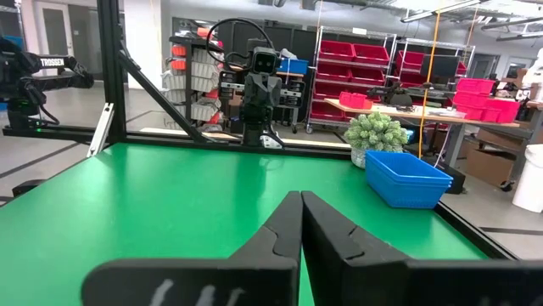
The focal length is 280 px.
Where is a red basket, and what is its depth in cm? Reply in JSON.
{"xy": [336, 50], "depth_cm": 446.6}
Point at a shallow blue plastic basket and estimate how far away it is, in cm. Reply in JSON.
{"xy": [410, 184], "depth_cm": 50.3}
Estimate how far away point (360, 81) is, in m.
4.506
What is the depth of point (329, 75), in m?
4.481
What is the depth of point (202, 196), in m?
0.492
